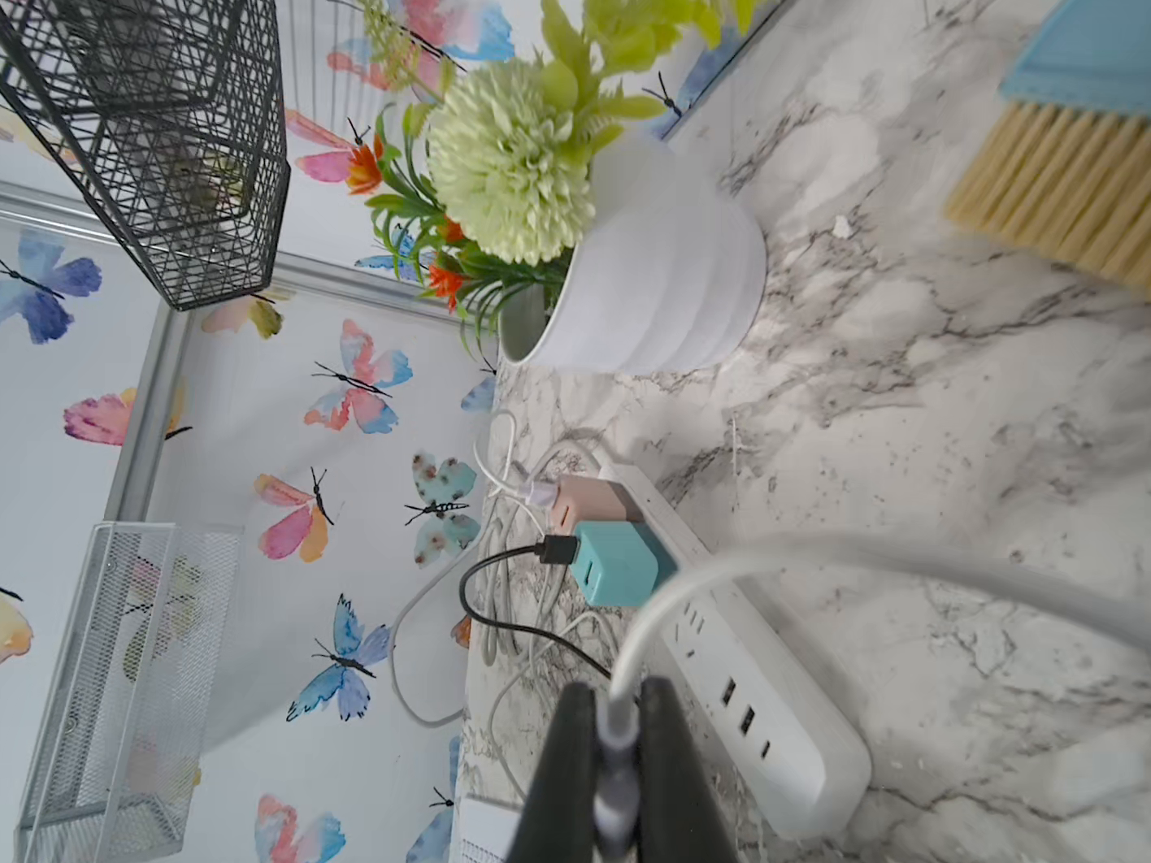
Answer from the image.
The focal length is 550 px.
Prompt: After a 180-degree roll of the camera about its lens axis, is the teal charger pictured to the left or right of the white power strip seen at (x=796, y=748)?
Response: Right.

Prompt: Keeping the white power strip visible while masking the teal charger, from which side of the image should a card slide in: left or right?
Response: Left.

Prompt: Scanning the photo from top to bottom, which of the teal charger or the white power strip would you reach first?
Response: The teal charger.

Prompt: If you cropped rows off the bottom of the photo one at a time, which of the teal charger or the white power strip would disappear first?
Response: The white power strip.

